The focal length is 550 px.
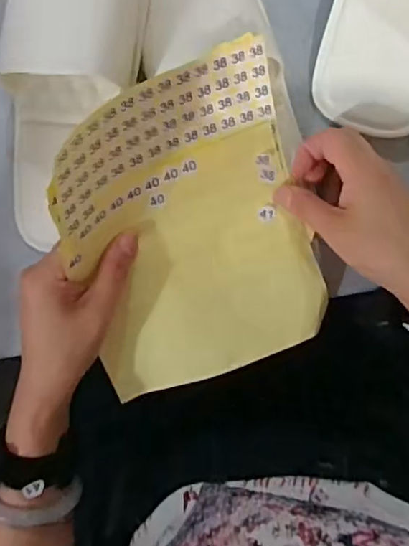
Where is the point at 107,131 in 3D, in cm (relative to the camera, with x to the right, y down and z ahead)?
(-5.6, -8.2, 31.0)

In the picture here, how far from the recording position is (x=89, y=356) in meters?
0.367

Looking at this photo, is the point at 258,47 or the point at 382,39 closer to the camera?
the point at 258,47

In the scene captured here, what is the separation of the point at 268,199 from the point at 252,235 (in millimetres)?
28

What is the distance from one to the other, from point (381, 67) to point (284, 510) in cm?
29.3

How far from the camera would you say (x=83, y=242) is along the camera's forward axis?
13.65 inches

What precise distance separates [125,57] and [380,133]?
0.627ft

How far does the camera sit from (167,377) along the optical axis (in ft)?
1.376

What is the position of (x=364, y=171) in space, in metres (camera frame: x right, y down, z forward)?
(0.104, -0.067, 0.353)

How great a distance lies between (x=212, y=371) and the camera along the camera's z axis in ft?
1.375

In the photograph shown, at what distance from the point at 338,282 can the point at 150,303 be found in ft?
0.453

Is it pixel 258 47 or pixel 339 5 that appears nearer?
pixel 258 47

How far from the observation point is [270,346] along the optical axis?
412 millimetres

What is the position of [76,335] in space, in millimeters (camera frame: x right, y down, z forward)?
(-80, 37, 354)

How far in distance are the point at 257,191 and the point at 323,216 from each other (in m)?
0.052

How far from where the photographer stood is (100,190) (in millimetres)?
331

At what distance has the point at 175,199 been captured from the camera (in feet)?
1.229

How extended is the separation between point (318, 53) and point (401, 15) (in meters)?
0.063

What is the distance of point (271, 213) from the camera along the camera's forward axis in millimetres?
392

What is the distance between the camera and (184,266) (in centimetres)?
39.2

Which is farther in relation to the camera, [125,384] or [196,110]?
[125,384]
